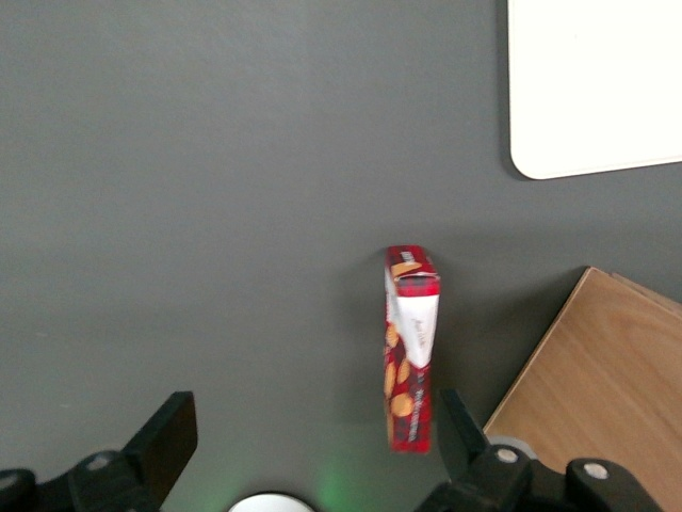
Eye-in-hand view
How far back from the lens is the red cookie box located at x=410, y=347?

40.7 centimeters

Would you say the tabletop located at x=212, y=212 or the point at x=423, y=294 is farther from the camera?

the tabletop located at x=212, y=212

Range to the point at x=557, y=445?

41.7 centimeters

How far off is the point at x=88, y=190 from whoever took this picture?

47.5 centimeters

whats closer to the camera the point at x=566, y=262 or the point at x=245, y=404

the point at x=566, y=262

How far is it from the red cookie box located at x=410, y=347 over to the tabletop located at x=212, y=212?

26.9 centimeters

